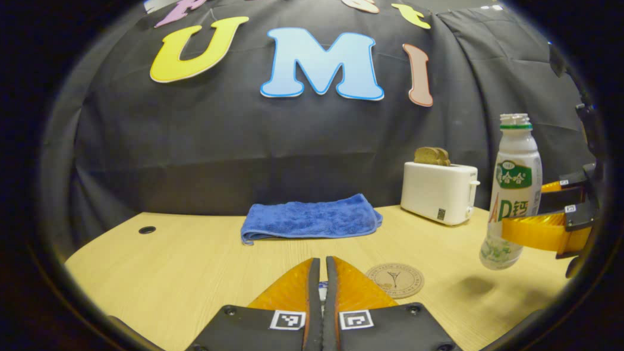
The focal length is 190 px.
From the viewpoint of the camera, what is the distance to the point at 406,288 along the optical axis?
0.202 metres

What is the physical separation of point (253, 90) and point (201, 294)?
0.560 m

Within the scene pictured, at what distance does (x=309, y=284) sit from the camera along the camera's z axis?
96 mm

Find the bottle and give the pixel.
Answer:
(514, 191)

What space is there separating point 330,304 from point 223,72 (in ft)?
2.110

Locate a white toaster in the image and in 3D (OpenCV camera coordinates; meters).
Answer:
[440,191], at (0.325, 0.047, 0.398)

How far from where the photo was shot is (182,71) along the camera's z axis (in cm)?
39.8

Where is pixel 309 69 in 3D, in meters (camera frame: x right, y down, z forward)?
(-0.010, -0.368, 0.493)

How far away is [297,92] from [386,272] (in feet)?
1.772

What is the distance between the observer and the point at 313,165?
53.8cm

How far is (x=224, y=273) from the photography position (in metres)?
0.261

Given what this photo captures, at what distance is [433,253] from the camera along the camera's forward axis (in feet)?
0.935

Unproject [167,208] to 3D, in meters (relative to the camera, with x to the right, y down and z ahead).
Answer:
(-0.485, 0.124, 0.488)

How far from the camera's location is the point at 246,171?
510mm

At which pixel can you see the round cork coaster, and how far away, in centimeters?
(396, 279), 22.7 centimeters

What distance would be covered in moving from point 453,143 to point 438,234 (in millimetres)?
450

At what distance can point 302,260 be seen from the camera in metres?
0.322

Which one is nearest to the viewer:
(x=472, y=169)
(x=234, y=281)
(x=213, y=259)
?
(x=234, y=281)

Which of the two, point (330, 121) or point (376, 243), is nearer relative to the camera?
point (376, 243)

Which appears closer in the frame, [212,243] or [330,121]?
[212,243]

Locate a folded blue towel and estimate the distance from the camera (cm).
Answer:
(312, 218), 46.5 cm
